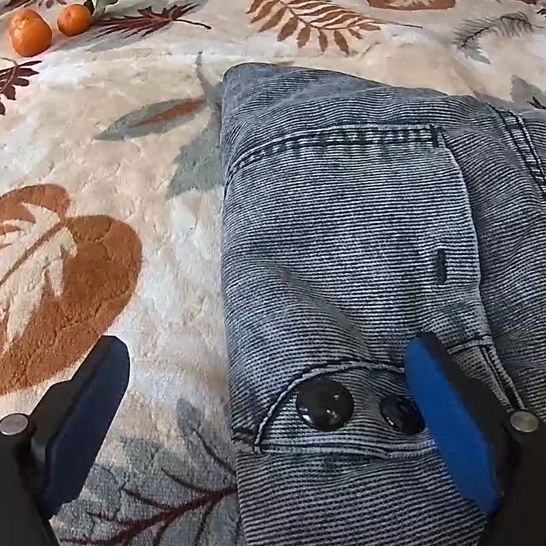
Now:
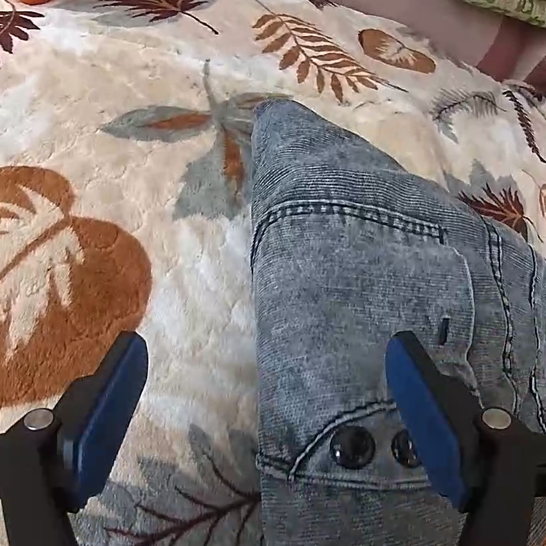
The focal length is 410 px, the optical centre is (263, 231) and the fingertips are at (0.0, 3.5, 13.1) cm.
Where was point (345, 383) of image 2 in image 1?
[313, 335]
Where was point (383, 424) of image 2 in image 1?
[366, 383]
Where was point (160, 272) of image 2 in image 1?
[151, 250]
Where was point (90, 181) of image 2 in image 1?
[85, 184]
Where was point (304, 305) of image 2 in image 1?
[257, 260]
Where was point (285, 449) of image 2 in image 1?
[249, 417]
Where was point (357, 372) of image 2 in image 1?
[327, 324]
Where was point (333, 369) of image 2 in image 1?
[297, 320]
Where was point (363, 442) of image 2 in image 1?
[337, 398]
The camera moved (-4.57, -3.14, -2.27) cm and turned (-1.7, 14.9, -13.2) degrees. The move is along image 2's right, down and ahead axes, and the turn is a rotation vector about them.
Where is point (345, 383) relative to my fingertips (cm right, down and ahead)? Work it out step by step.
Match in image 1: (313, 335)
Lens distortion: noticeable, but triangulation still works here
Without the rotation = (313, 335) rotated by (1.7, -14.9, 13.2) degrees = (183, 319)
Disparity in x = 183 − 345 = -162 px
Pixels from centre = 183 − 263 = -80 px
Depth = (focal length × move right − pixels from centre × move ahead) / disparity = (410 × (-4.57) − (-80) × (-2.27)) / (-162) = (-1873.7 − 181.6) / (-162) = -2055.3 / (-162) = 12.7 cm
Right of the camera ≈ 2.7 cm
Down from the camera ≈ 5.1 cm
Offset = (right, down, depth) − fingertips = (2.7, 5.1, 12.7) − (0.0, 3.5, 13.1) = (2.7, 1.6, -0.4) cm
Between the fingers? maybe
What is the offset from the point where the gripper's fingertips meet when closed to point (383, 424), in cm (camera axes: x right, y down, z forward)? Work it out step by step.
Match in image 1: (366, 383)
Lens distortion: noticeable, but triangulation still works here
Without the rotation = (366, 383) rotated by (1.7, -14.9, 13.2) degrees = (223, 373)
Disparity in x = 223 − 383 = -160 px
Pixels from centre = 223 − 263 = -40 px
Depth = (focal length × move right − pixels from centre × move ahead) / disparity = (410 × (-4.57) − (-40) × (-2.27)) / (-160) = (-1873.7 − 90.8) / (-160) = -1964.5 / (-160) = 12.3 cm
Right of the camera ≈ 4.0 cm
Down from the camera ≈ 6.6 cm
Offset = (right, down, depth) − fingertips = (4.0, 6.6, 12.3) − (0.0, 3.5, 13.1) = (4.0, 3.1, -0.8) cm
Between the fingers? no
